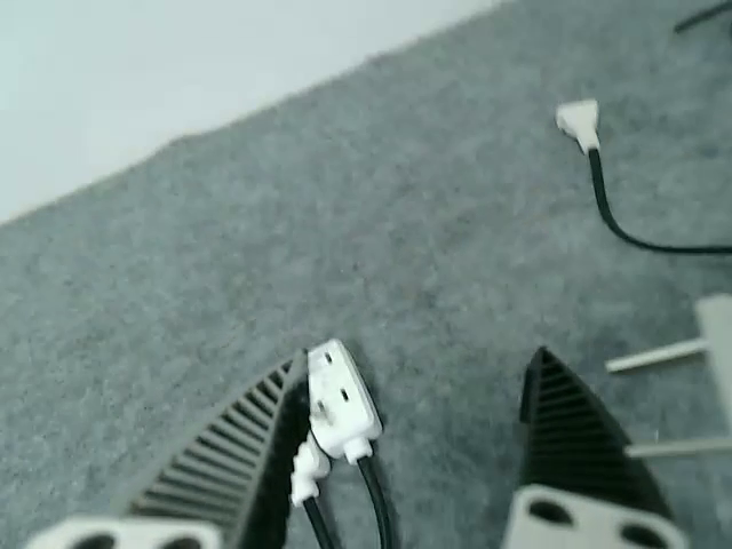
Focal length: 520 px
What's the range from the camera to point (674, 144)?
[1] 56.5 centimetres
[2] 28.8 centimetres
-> [2] 28.8 centimetres
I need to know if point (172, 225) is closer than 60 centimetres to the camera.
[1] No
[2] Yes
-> [2] Yes
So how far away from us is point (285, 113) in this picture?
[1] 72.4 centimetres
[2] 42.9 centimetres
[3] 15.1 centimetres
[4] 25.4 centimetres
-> [2] 42.9 centimetres
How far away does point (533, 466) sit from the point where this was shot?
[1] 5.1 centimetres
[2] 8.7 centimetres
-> [2] 8.7 centimetres
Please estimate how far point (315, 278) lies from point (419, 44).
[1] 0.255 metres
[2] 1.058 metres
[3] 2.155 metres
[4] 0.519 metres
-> [1] 0.255 metres
